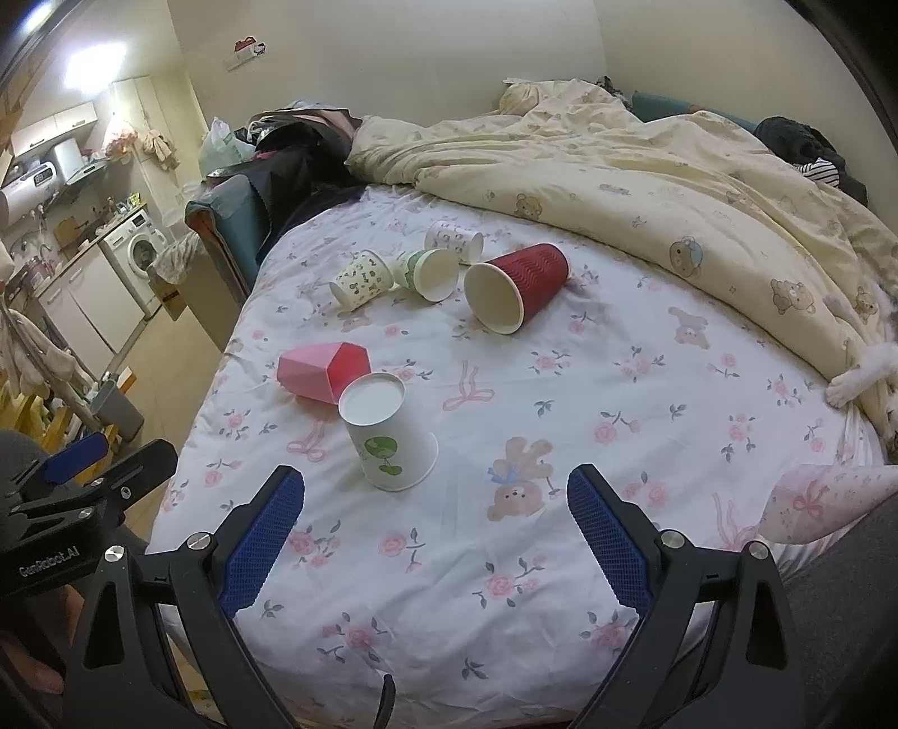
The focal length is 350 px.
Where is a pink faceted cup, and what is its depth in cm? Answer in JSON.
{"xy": [323, 370], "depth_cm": 31.3}
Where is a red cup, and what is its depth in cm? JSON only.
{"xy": [517, 286], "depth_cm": 34.2}
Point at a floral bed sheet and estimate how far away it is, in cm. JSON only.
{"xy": [562, 393], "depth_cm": 31.5}
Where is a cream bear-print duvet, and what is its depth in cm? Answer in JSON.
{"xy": [702, 225], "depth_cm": 33.5}
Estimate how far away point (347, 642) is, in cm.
18.0
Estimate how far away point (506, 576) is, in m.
0.205
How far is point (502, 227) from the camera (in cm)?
56.3
